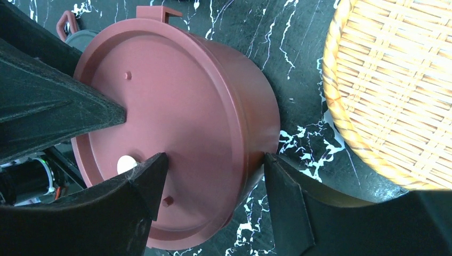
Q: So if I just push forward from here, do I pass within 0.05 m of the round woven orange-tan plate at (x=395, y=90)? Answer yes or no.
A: no
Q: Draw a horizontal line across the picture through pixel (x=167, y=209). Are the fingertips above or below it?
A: above
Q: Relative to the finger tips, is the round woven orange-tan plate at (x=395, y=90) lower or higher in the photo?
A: higher
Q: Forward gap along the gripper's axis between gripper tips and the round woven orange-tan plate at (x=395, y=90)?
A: 3 cm
